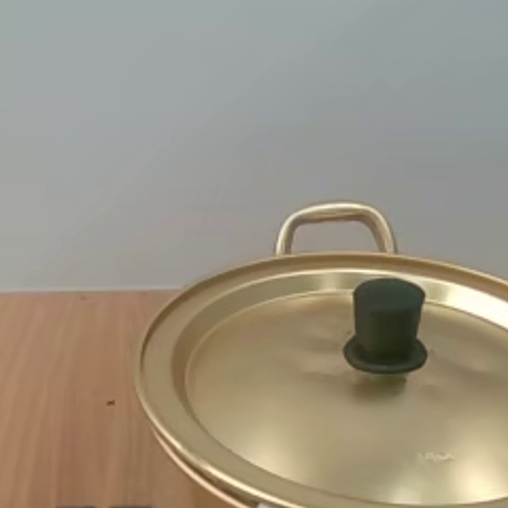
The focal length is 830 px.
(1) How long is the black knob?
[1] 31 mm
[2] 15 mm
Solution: [1]
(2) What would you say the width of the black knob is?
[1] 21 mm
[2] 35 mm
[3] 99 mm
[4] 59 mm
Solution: [1]
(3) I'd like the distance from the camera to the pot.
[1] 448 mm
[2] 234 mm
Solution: [2]
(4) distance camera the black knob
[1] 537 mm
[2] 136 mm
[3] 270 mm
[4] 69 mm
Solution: [3]
